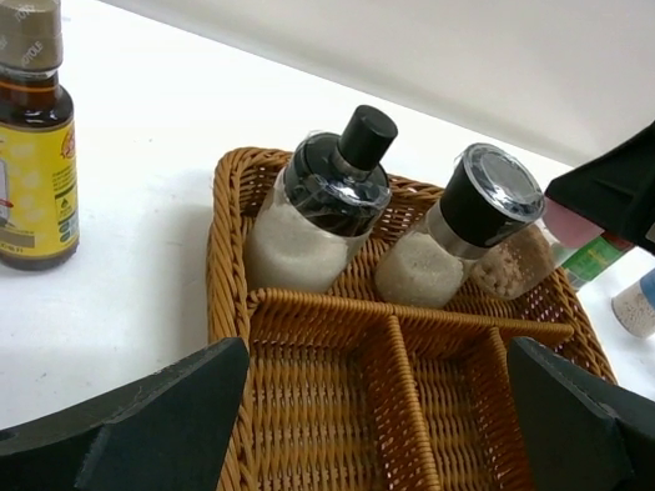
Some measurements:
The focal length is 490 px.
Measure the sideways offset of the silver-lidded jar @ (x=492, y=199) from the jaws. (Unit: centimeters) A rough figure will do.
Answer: 6 centimeters to the right
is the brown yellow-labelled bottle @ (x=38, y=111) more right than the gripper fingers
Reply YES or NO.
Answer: NO
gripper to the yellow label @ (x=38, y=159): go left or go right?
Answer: left
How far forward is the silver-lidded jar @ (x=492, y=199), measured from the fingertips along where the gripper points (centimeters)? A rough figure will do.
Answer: about 14 centimeters
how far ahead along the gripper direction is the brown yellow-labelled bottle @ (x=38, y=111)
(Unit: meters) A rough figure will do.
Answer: about 0.11 meters
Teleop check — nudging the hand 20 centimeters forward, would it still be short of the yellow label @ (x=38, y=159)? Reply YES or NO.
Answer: NO
